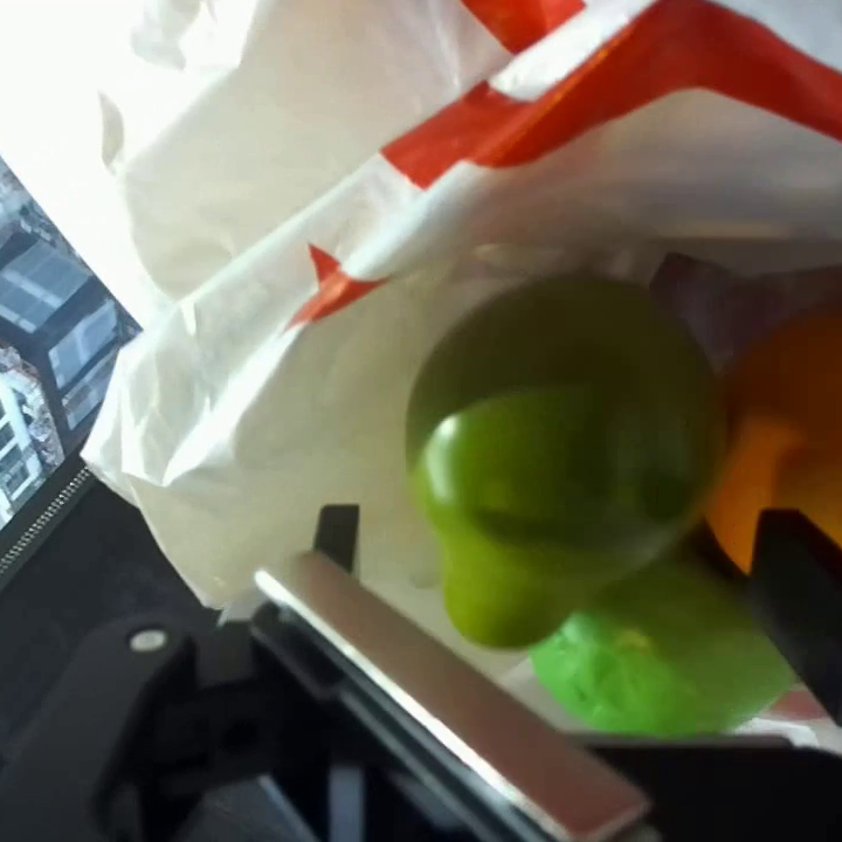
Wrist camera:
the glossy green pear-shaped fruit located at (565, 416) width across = 60 millimetres
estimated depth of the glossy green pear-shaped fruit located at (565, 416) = 151 millimetres
